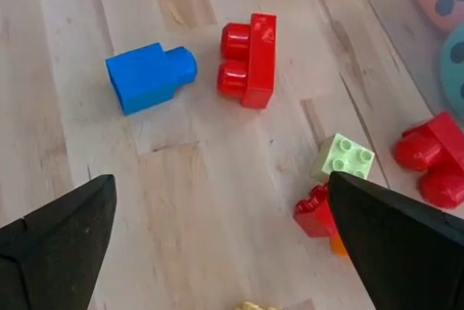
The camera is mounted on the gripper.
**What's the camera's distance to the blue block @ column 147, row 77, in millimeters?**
217 millimeters

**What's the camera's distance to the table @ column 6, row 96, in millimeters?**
232 millimeters

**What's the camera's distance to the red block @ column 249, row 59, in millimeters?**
232 millimeters

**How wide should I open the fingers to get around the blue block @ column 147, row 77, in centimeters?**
4.1 centimeters

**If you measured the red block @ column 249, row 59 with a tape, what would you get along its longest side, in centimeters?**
6.5 centimeters

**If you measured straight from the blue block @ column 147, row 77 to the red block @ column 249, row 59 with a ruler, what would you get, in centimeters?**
7.2 centimeters

